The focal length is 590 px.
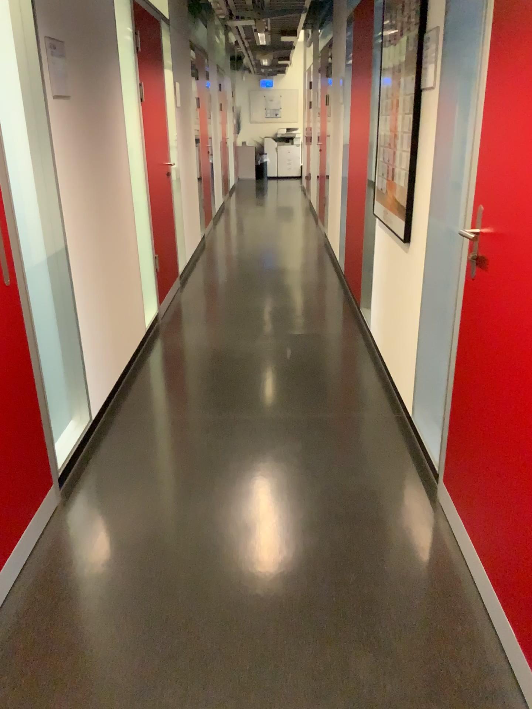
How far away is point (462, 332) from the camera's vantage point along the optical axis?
185 cm

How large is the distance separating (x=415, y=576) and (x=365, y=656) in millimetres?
371

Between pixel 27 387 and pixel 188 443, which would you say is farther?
pixel 188 443

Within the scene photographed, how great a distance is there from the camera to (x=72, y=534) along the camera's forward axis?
215cm

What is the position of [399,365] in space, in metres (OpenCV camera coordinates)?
(0.68, 0.10, 3.00)

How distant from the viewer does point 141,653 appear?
1.67 metres

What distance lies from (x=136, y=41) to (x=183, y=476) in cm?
284

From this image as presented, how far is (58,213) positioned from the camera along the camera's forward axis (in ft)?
7.89

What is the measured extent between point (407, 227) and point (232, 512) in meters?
1.49

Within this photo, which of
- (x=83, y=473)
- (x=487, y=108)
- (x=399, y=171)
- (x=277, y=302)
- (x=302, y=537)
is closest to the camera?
(x=487, y=108)

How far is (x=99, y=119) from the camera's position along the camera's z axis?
9.73 feet

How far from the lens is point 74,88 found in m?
2.59

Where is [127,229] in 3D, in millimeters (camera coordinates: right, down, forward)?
(-803, -683, 3453)

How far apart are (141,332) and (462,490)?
8.30 feet

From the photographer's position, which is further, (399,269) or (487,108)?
(399,269)

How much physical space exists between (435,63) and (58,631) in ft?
8.01

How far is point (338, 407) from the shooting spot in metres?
3.09

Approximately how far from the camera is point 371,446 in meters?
2.71

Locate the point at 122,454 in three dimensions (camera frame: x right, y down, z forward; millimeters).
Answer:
(-648, 488, 2682)

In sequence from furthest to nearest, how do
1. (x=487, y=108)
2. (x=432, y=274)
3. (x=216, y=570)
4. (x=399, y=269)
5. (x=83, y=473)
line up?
(x=399, y=269) > (x=83, y=473) > (x=432, y=274) > (x=216, y=570) > (x=487, y=108)

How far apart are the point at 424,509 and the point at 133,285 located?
7.11ft

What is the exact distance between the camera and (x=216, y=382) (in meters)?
3.40

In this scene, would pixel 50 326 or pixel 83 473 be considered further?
pixel 83 473
